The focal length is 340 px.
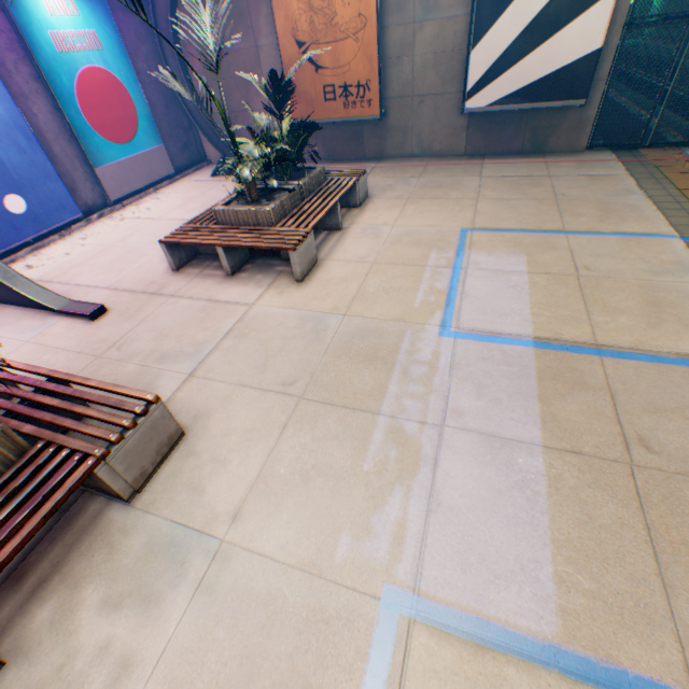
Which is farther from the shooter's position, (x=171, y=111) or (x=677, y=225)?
(x=171, y=111)

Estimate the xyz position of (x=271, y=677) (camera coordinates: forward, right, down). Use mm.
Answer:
(2086, -440, 2017)

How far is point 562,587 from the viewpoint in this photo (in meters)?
2.26

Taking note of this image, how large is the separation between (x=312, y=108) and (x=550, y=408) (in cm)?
1004

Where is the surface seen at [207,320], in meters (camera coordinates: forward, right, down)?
(5.06, -2.02, -0.36)

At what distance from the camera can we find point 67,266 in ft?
23.3

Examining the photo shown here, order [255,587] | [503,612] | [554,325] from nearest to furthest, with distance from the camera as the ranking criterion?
[503,612]
[255,587]
[554,325]

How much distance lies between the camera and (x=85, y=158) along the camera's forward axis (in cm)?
877

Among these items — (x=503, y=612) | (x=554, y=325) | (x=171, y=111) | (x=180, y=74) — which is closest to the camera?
(x=503, y=612)

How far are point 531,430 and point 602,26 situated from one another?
8.91 metres

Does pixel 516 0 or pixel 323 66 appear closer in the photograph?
pixel 516 0

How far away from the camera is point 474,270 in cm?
529

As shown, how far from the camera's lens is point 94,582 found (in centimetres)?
258

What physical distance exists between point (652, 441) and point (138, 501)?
177 inches

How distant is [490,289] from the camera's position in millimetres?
4879

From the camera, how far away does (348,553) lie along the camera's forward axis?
255cm

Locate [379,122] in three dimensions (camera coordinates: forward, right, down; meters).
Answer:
(10.11, 1.03, -6.52)

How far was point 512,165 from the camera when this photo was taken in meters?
8.89

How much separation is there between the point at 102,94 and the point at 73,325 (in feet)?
23.9

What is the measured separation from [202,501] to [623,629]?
10.1ft

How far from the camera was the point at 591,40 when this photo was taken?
7.15 metres

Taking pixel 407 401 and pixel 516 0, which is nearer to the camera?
pixel 407 401

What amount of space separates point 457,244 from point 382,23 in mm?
6972
